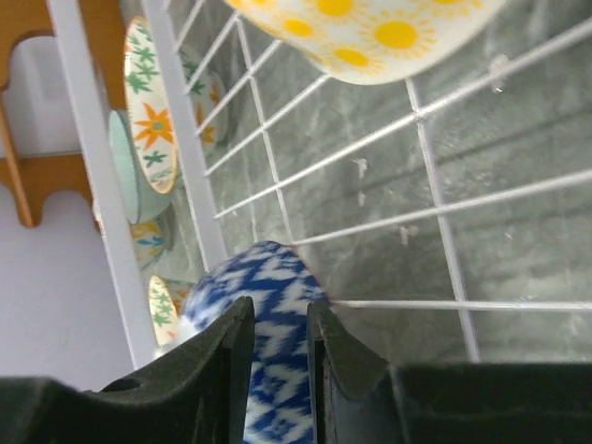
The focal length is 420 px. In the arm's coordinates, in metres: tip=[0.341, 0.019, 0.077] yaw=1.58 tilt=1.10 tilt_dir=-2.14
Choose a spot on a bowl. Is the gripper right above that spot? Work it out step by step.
Bowl: at (262, 277)
Where the gripper would land: (300, 299)
Gap right in the picture ≈ -0.018 m
Gap up in the picture ≈ 0.002 m
Picture right, in the arm's axes = (cos(yaw), sin(yaw)) = (cos(1.58), sin(1.58)) = (-0.009, 1.000)
Picture up, in the arm's axes = (-sin(yaw), cos(yaw)) = (-1.000, -0.009)
Move = gap right × picture right + gap up × picture up = -0.018 × (-0.009, 1.000) + 0.002 × (-1.000, -0.009) = (-0.002, -0.018) m
Target = tip + move = (0.341, 0.019) + (-0.002, -0.018) = (0.339, 0.001) m
Distance to move = √((-0.002)² + (-0.018)²) = 0.018 m
Lined up (within 0.02 m)? 0.018 < 0.02, so yes
